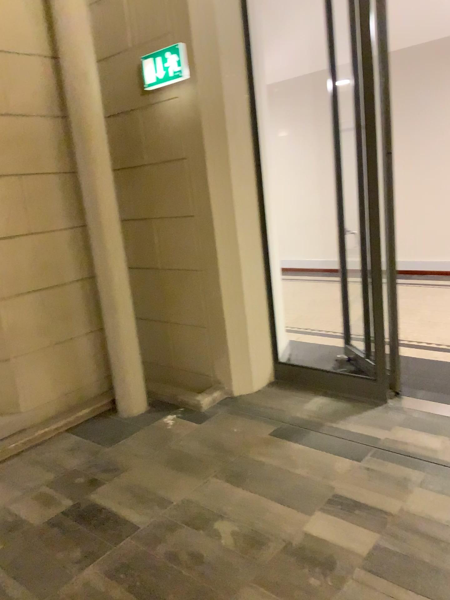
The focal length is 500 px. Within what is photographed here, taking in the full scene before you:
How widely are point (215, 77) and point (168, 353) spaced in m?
2.04

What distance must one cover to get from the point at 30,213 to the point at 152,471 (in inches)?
75.1

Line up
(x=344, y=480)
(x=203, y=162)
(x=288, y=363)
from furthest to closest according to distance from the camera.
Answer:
(x=288, y=363) → (x=203, y=162) → (x=344, y=480)

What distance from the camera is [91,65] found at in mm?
3010

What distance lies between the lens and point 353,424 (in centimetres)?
298

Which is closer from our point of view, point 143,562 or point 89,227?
point 143,562

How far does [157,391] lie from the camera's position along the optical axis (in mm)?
3900

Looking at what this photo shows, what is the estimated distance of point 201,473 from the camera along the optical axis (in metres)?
2.65

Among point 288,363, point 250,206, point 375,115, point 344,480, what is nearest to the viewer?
point 344,480

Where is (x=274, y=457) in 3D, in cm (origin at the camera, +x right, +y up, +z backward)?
(28, -90, -274)

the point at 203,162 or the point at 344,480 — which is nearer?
the point at 344,480

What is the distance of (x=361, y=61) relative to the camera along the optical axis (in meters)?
2.87

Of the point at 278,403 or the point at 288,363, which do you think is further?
the point at 288,363

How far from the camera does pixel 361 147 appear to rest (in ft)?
9.96

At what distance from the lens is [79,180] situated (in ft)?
11.1

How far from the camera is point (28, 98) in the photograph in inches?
132

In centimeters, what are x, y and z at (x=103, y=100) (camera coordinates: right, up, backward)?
(-91, 145, -376)

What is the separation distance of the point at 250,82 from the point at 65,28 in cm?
121

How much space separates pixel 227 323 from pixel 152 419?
827mm

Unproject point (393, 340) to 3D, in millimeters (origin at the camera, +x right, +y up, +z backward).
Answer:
(1114, -305, -3275)

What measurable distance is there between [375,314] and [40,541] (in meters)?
2.25

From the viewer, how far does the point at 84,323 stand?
3803mm

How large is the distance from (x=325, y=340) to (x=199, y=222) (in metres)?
1.94
